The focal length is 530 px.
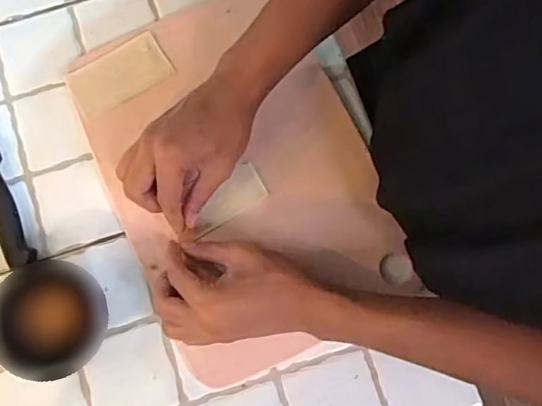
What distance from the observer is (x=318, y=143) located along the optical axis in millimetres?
499

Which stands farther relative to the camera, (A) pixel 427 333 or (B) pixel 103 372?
(B) pixel 103 372

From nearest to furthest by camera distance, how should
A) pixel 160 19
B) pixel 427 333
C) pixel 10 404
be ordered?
pixel 427 333
pixel 10 404
pixel 160 19

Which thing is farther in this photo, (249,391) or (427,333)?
(249,391)

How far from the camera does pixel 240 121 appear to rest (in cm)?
43.6

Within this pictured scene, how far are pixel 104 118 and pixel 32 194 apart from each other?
0.10 m

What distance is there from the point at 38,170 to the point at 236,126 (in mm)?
213

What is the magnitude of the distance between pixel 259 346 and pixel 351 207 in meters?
0.15

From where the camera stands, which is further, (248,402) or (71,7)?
(71,7)

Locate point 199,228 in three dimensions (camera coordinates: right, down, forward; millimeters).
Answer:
(-66, 23, 494)

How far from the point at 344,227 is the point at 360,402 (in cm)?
15.6

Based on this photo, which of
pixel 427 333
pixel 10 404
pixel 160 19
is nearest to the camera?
pixel 427 333

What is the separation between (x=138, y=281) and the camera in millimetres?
491

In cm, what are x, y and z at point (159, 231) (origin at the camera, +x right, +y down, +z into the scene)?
(-10.3, 2.6, 49.1)

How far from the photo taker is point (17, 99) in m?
0.53

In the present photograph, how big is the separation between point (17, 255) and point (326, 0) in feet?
1.18

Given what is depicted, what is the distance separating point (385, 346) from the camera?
0.42 m

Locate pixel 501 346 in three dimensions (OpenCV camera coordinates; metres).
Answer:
(0.163, 0.102, 0.380)

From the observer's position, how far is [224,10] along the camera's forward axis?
1.775 ft

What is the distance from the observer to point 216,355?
1.562 ft

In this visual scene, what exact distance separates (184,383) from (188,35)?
335 mm

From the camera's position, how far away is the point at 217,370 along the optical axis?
0.48m

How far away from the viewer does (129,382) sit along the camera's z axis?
1.555ft
